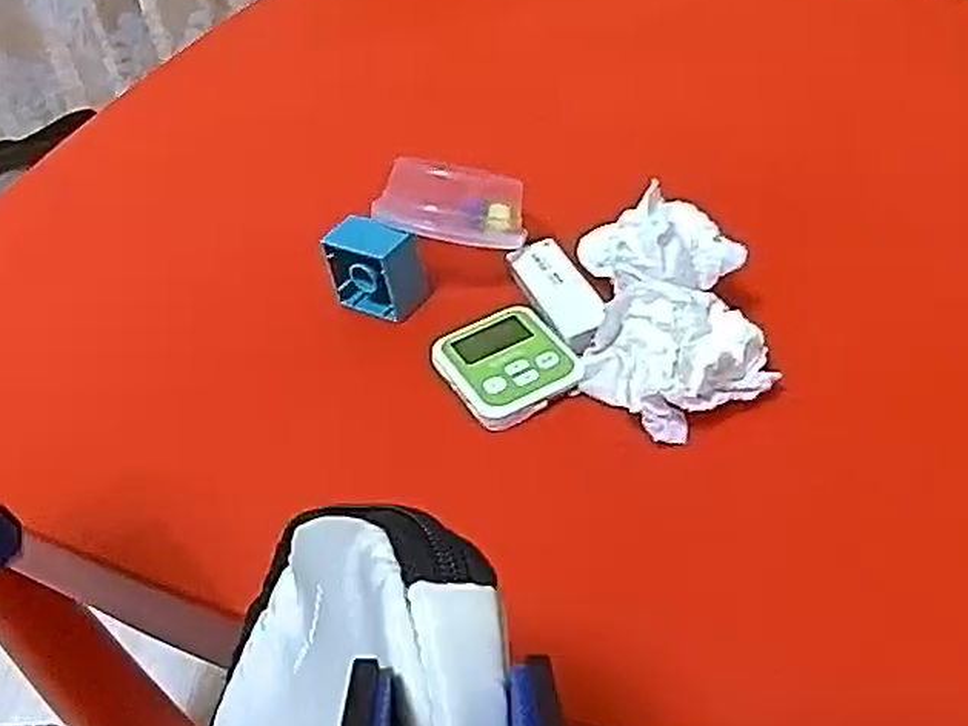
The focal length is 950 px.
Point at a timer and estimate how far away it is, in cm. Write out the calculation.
Location: (508, 368)
Edges: (455, 393), (559, 332)
Size in pixels = sqrt((559 - 455)**2 + (393 - 332)**2) = 121 px
Actual size ~ 4.2 cm
Depth = focal length * actual size / size in pixels = 950 * 4.2 / 121 = 33.0 cm
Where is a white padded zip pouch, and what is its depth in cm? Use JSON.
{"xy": [310, 643], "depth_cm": 15.4}
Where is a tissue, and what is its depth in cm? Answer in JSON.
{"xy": [664, 311], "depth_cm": 28.6}
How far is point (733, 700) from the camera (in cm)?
22.4
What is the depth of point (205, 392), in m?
0.346
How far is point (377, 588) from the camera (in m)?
0.137
